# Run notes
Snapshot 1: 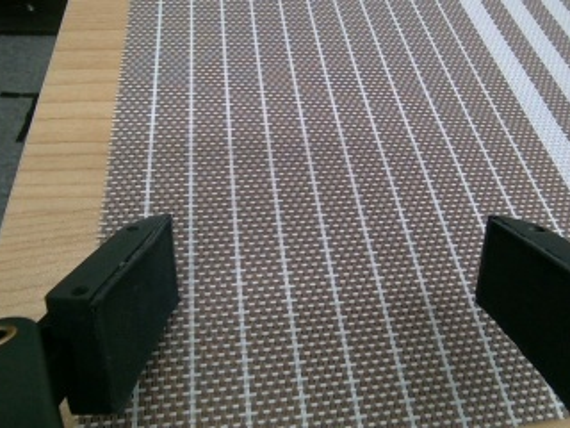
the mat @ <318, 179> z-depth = 124 mm.
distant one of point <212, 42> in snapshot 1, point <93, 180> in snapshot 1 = Point <212, 42> in snapshot 1.
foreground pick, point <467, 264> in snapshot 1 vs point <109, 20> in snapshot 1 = Point <467, 264> in snapshot 1.
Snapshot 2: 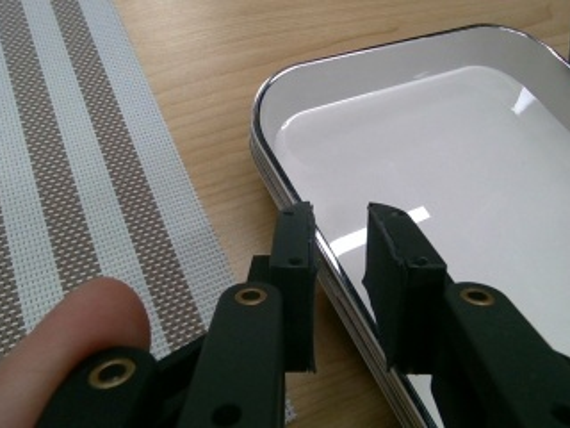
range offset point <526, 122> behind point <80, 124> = 26 mm.
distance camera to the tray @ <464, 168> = 161 mm.
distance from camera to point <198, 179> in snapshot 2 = 147 mm.
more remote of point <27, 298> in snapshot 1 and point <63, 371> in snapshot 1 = Point <27, 298> in snapshot 1.
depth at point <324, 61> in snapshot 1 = 153 mm.
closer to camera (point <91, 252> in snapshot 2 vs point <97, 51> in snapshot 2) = Point <91, 252> in snapshot 2.
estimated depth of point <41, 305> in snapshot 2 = 117 mm.
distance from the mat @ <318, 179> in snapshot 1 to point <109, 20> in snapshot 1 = 110 mm.
